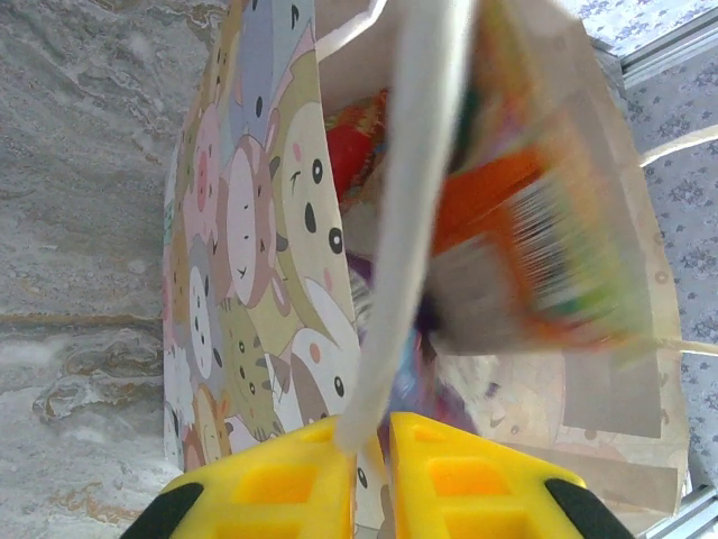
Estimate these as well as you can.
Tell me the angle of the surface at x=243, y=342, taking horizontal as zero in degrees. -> 89
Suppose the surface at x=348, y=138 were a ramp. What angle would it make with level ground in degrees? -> 32
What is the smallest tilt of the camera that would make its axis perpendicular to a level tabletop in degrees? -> 32
